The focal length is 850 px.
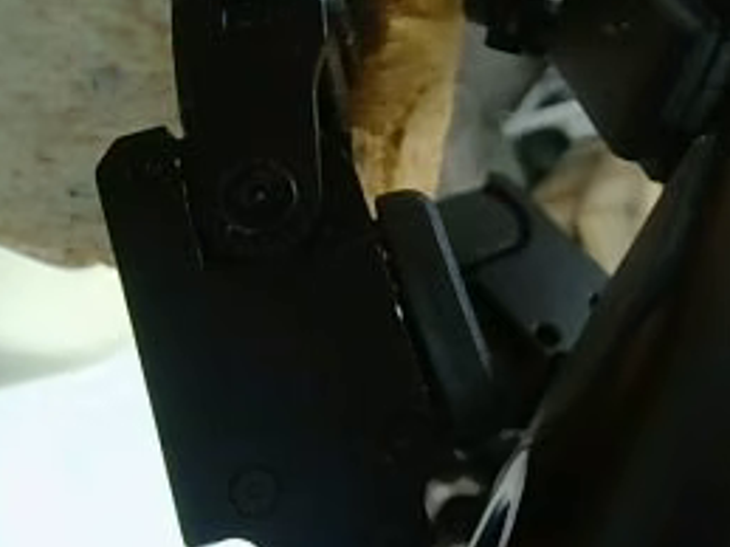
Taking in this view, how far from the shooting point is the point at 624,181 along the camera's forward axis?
3.020m

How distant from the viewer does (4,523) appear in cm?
35.4

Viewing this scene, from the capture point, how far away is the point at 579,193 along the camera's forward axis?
3155 millimetres

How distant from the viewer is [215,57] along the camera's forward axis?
0.081m
